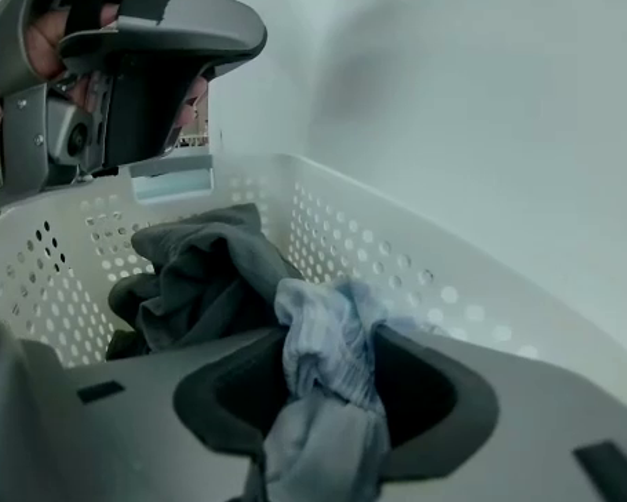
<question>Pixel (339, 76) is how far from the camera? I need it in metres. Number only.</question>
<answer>0.300</answer>
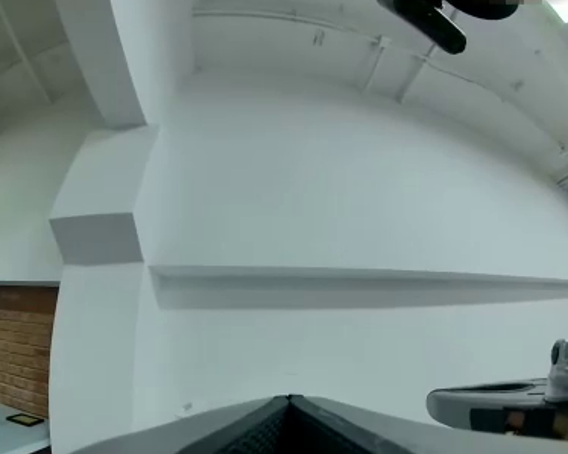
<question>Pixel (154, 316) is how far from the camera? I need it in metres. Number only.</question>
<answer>0.821</answer>
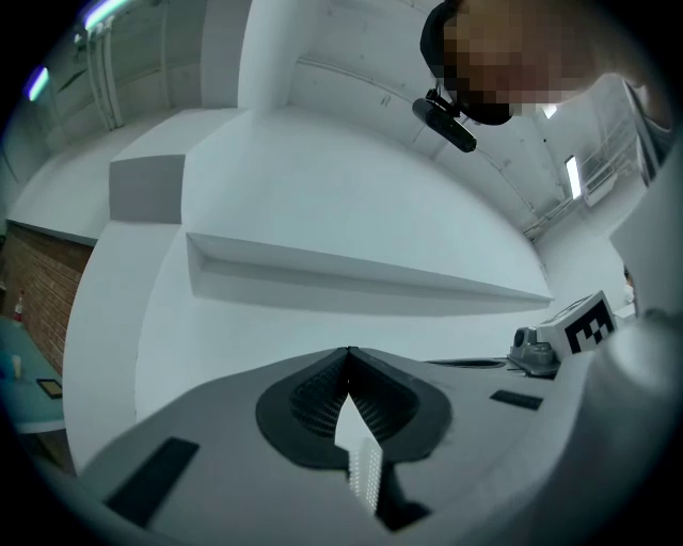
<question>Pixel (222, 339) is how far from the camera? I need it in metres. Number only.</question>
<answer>0.409</answer>
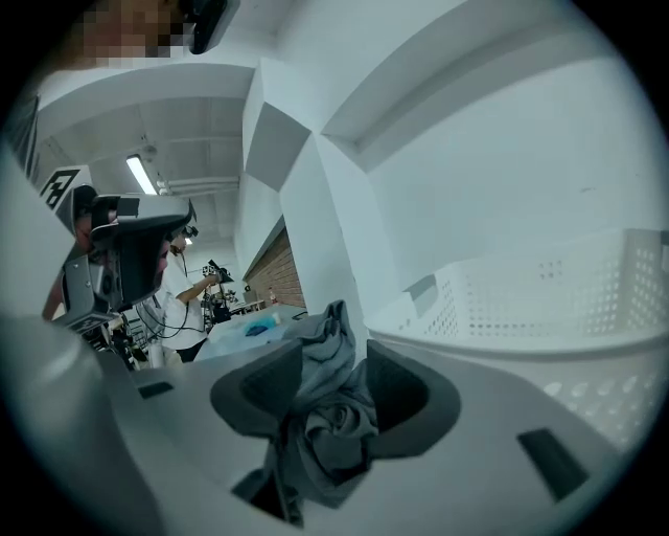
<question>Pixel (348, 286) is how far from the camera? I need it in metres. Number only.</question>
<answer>0.437</answer>
